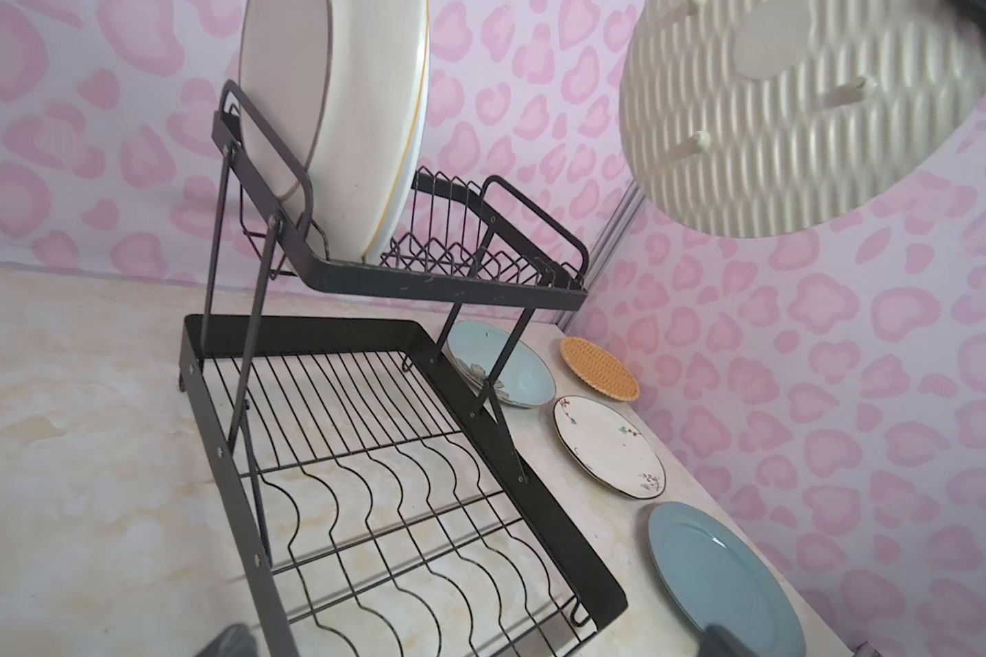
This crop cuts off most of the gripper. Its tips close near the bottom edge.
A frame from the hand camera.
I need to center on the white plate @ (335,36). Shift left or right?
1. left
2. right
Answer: 1.
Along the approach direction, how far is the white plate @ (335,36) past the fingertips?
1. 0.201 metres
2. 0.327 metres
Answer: 1.
